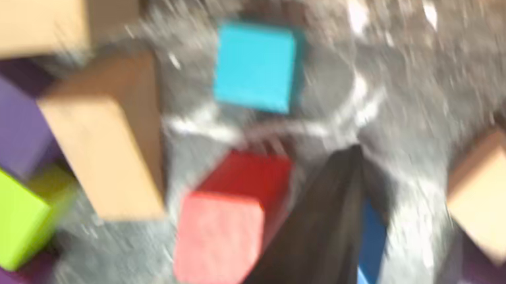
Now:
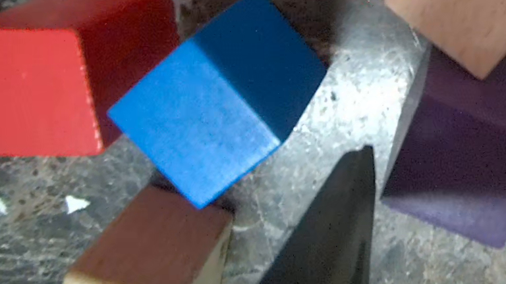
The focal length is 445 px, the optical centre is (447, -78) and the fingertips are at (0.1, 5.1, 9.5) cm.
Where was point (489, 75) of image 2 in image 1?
[503, 266]
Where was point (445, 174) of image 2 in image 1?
out of view
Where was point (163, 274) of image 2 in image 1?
out of view
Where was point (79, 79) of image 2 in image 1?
[254, 236]
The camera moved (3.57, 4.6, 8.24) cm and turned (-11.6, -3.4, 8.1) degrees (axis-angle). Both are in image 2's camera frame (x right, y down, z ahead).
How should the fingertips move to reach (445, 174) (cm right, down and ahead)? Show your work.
Same point in image 1: out of view, so can't triangulate
Depth ≈ 9.6 cm
Right of the camera ≈ -0.1 cm
Down from the camera ≈ 5.1 cm
From the fingertips = (right, down, depth) - fingertips = (-0.1, 5.1, 9.6) - (0.1, 5.1, 9.5) = (-0.2, 0.0, 0.1) cm
Would the fingertips close on that exact spot? yes
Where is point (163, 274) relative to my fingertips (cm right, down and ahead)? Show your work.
Same point in image 1: out of view, so can't triangulate
Depth ≈ 11.6 cm
Right of the camera ≈ -7.5 cm
Down from the camera ≈ 8.6 cm
From the fingertips = (right, down, depth) - fingertips = (-7.5, 8.6, 11.6) - (0.1, 5.1, 9.5) = (-7.6, 3.5, 2.1) cm
Would the fingertips close on that exact spot? no
